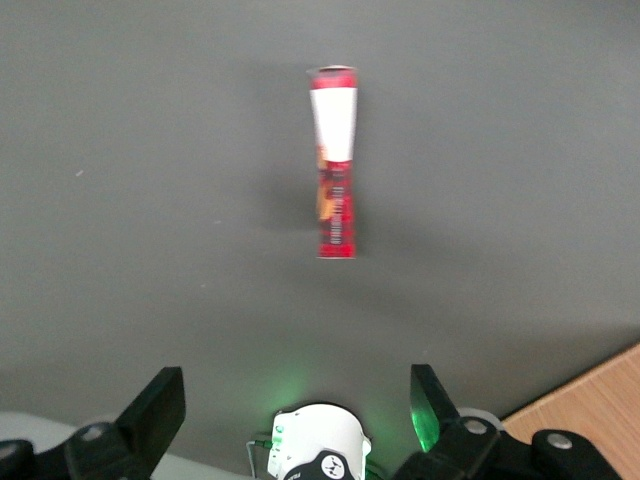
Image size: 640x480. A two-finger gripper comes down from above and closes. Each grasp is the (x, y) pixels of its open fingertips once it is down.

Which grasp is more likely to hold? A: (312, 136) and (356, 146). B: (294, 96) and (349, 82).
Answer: A

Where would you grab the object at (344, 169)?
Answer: [[312, 168], [358, 167]]

